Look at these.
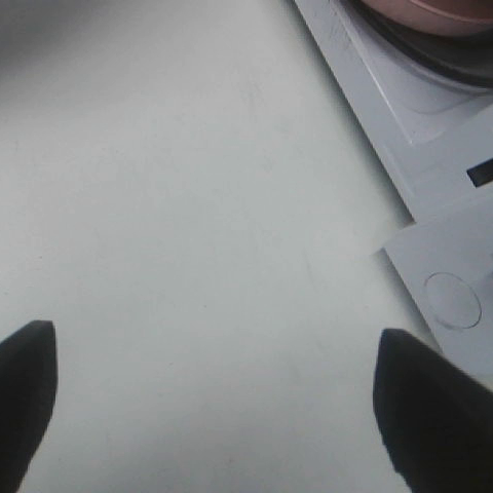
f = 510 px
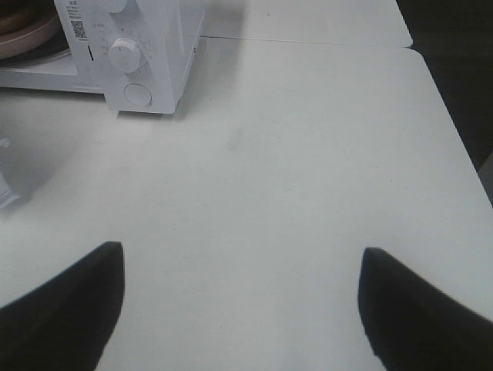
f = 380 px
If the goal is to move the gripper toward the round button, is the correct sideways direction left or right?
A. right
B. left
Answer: B
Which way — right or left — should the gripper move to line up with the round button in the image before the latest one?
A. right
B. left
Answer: A
